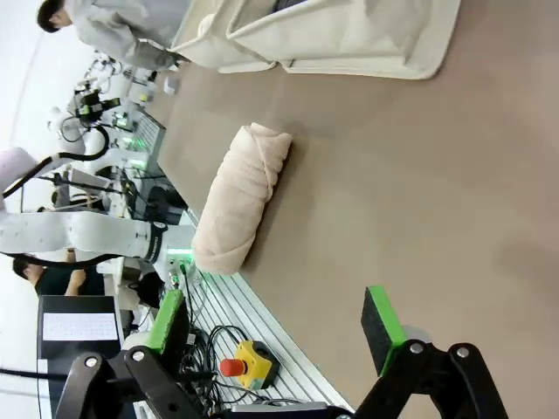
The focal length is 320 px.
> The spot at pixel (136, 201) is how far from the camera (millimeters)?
1834 mm
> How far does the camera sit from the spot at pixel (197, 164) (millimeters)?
697 mm
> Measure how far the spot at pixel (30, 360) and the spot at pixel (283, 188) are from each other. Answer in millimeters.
3410 mm
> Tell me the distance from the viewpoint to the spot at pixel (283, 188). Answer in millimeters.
428 mm
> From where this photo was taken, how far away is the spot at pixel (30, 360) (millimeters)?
2202 mm
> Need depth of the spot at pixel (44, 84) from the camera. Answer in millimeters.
3594 mm
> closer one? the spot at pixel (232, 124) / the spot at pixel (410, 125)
The spot at pixel (410, 125)
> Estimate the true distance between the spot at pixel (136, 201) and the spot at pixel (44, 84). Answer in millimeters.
3769 mm
